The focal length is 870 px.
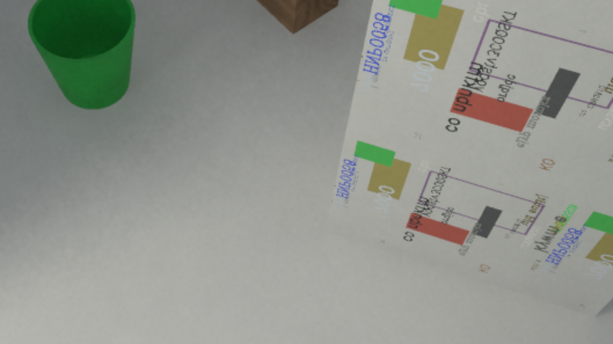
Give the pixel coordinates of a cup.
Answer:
(82, 34)

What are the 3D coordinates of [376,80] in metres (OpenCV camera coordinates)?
(0.038, -0.050, 0.484)

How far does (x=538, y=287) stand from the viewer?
0.62 m

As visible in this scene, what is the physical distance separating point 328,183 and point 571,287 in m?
0.19

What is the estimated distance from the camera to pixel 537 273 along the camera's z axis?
608 millimetres

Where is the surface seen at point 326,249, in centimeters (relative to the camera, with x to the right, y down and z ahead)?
(1.4, 5.7, 64.4)

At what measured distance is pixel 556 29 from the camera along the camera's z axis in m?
0.41

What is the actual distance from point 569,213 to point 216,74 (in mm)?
310

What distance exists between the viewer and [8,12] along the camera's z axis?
2.410ft

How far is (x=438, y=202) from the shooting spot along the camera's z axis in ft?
1.87

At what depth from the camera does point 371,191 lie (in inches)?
23.01

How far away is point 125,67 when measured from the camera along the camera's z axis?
2.177 ft

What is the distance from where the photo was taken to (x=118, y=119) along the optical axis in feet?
2.25
